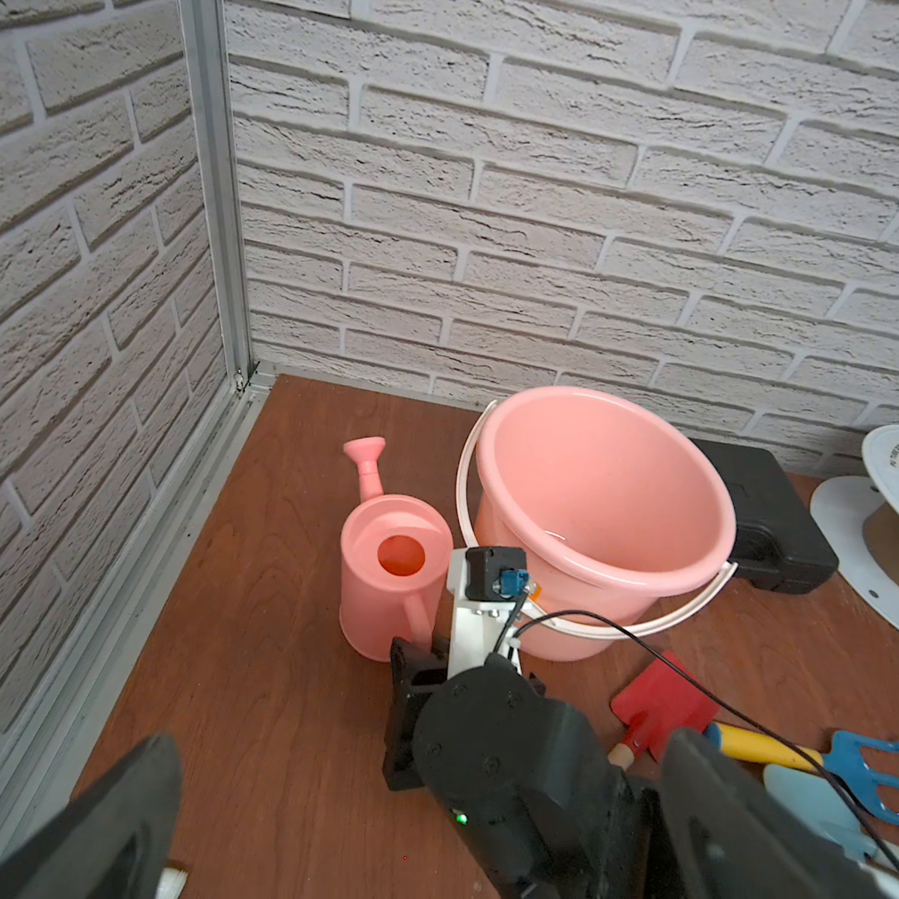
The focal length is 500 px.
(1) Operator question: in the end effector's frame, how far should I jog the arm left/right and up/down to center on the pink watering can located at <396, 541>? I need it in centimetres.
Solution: left by 2.3 centimetres; down by 17.4 centimetres
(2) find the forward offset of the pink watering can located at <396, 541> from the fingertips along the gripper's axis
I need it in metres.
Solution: roughly 0.310 metres
